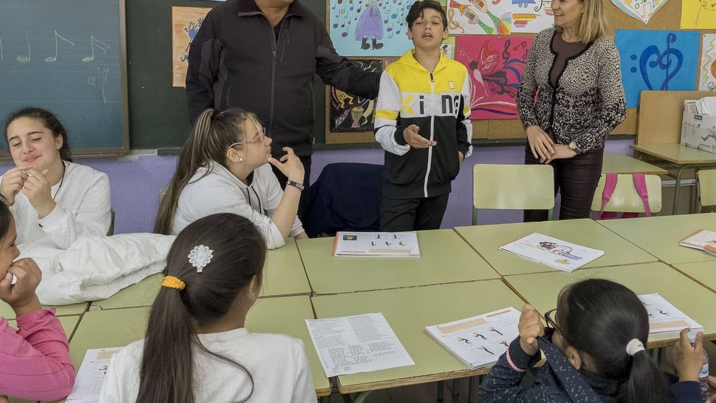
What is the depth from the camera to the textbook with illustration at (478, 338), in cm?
175.6
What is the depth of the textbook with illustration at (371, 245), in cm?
240.2
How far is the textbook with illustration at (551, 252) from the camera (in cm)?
240.0
